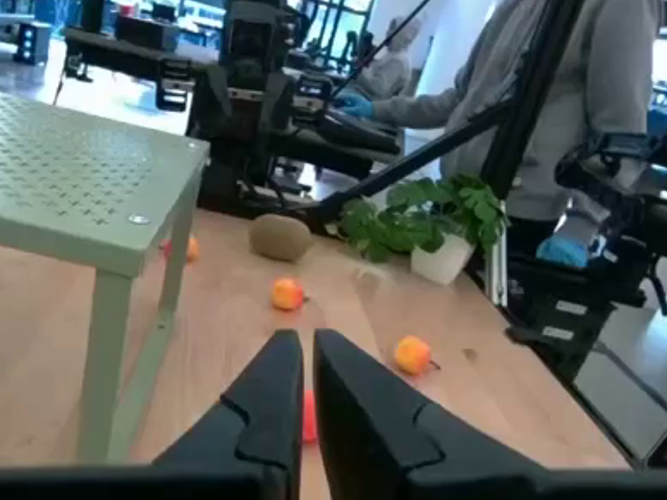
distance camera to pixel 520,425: 18.7in.
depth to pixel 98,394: 8.9in.
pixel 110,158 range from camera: 12.0in.
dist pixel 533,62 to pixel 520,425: 18.5in.
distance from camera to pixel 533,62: 29.1in.
